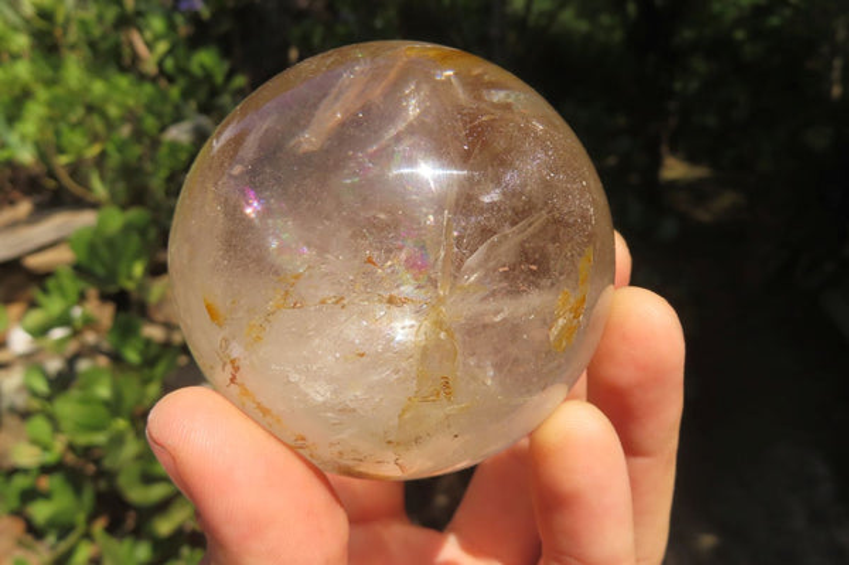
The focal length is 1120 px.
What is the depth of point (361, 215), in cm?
17.2
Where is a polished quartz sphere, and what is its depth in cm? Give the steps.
Position in the image: (394, 258)
Endpoints: (173, 228), (610, 288)
Size in the image = sqrt((610 - 173)^2 + (288 - 228)^2) = 441 px
Physical size ≈ 6.9 cm
Distance from the camera = focal length * physical size / size in the image = 1120 * 6.9 / 441 = 17.5 cm
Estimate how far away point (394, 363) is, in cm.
17.1
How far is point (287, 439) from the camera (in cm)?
17.8
